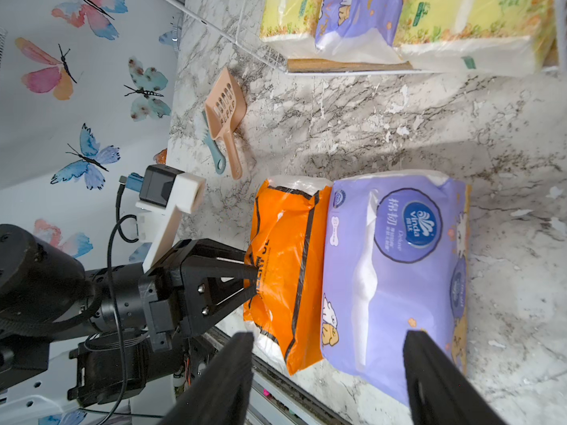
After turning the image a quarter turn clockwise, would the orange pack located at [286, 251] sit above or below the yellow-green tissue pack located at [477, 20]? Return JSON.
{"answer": "above"}
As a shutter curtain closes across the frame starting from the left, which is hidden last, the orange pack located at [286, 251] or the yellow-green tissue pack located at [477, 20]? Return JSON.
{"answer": "the yellow-green tissue pack"}
